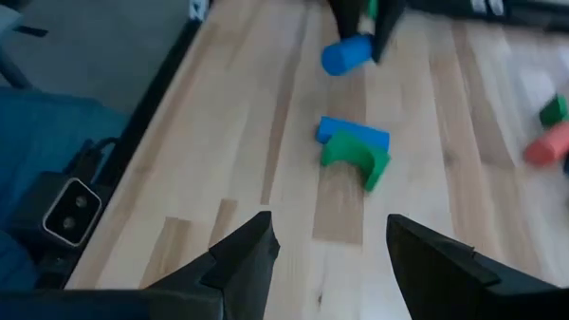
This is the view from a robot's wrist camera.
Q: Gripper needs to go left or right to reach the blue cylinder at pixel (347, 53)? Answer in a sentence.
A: To center on the blue cylinder at pixel (347, 53), the arm must translate right.
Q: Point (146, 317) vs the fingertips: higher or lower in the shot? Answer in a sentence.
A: Point (146, 317) is lower in the shot.
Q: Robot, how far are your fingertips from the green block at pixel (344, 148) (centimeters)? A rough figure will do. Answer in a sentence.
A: The green block at pixel (344, 148) is located 20 cm from the end effector's fingertips.
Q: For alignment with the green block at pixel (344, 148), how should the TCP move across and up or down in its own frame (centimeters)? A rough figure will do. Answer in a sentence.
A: In gripper coordinates, pointing the fingers straight at the green block at pixel (344, 148) calls for a shift of 3 cm right and 3 cm down.
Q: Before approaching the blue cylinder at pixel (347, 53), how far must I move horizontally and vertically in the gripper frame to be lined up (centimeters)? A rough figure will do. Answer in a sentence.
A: In the gripper frame, pointing the fingers straight at the blue cylinder at pixel (347, 53) calls for a shift of 3 cm right and 6 cm up.
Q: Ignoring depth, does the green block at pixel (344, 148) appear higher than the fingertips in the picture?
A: Yes.
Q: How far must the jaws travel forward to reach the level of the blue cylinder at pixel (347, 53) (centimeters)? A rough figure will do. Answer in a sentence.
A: For the fingertips to be even with the blue cylinder at pixel (347, 53), the arm must advance 21 cm.
